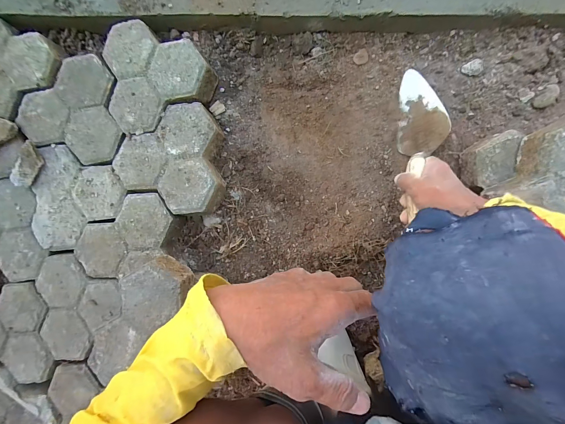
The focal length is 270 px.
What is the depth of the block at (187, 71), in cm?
48.2
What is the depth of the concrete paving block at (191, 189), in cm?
48.4
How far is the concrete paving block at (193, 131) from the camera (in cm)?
49.1
